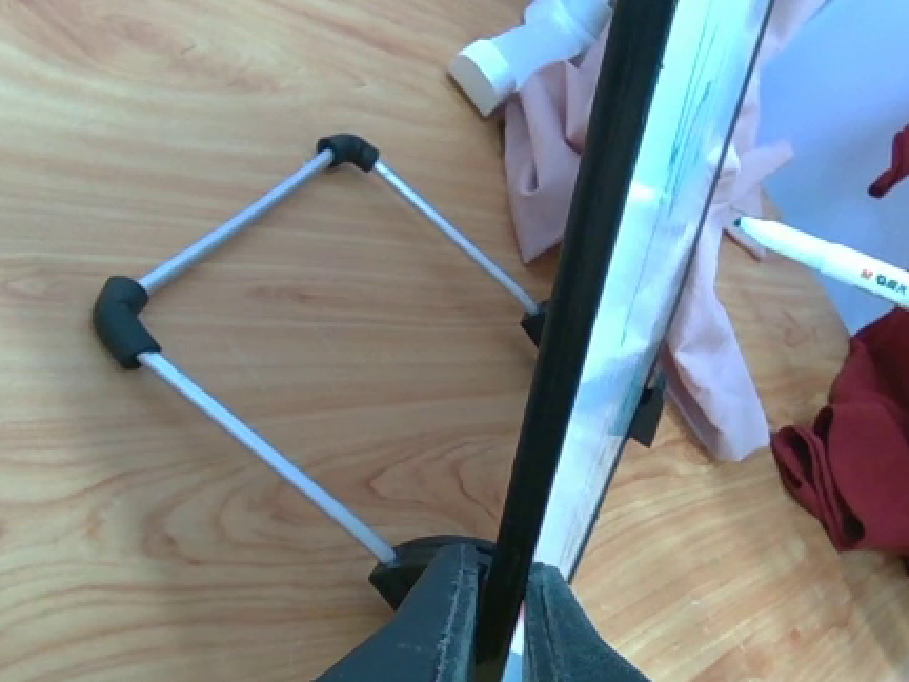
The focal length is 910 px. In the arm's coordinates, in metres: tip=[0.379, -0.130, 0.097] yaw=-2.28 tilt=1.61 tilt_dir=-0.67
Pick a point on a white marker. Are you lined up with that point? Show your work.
White marker: pixel (851, 266)
Going straight down, the gripper lands at: (499, 576)
Error right in the picture: about 0.106 m
Error up in the picture: about 0.147 m
Picture right, in the arm's axes = (cos(yaw), sin(yaw)) = (cos(-2.28), sin(-2.28)) = (-0.651, -0.759)
Picture up, in the arm's axes = (-sin(yaw), cos(yaw)) = (0.759, -0.651)
Move = error right * picture right + error up * picture up = 0.106 * (-0.651, -0.759) + 0.147 * (0.759, -0.651) = (0.043, -0.176) m
New position = tip + move = (0.379, -0.130) + (0.043, -0.176) = (0.422, -0.306) m
Length of the move = sqrt(0.043^2 + (-0.176)^2) = 0.181 m
Lined up (within 0.02 m)? 0.181 >= 0.02, so no
